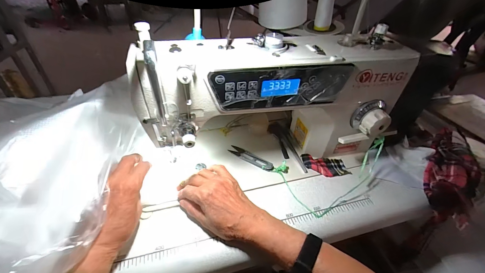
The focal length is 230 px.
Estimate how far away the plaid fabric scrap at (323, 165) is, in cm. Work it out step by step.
Edges: (304, 165), (351, 172)
Physical size ~ 9.3 cm
Size in the image = sqrt((351 - 304)**2 + (172 - 165)**2) = 48 px
Distance from the camera = focal length * physical size / size in the image = 230 * 9.3 / 48 = 44.6 cm
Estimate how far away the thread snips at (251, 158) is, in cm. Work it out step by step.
Edges: (228, 149), (271, 170)
Physical size ~ 9.7 cm
Size in the image = sqrt((271 - 228)**2 + (170 - 149)**2) = 48 px
Distance from the camera = focal length * physical size / size in the image = 230 * 9.7 / 48 = 46.5 cm
